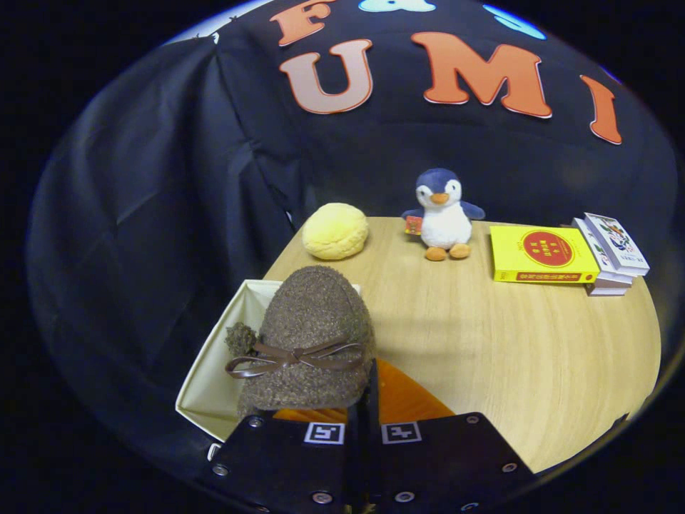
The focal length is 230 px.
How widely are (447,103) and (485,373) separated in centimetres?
68.2

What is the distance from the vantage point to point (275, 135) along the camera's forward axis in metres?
0.722

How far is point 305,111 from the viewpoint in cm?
61.4

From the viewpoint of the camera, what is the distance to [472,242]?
52.6 cm

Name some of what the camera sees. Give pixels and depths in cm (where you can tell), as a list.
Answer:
- box [219,371]: 25.4 cm
- shoe [312,335]
- glossy yellow book [542,254]: 37.0 cm

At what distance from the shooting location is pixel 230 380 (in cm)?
26.8

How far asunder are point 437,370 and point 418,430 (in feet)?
1.031

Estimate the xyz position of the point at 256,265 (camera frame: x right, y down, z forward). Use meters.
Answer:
(-0.363, 0.040, 0.940)

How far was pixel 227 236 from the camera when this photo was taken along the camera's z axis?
82.3cm

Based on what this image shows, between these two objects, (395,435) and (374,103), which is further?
(374,103)

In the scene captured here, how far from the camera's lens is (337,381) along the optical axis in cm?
10.1

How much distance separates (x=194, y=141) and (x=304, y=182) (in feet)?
1.571

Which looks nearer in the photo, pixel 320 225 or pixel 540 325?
pixel 540 325

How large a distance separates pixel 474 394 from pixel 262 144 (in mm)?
1004

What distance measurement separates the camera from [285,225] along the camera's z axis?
97.6cm

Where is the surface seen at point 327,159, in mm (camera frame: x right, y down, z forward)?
(-59, -380, 734)

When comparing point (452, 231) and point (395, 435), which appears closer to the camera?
point (395, 435)

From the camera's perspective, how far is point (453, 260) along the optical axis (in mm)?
496
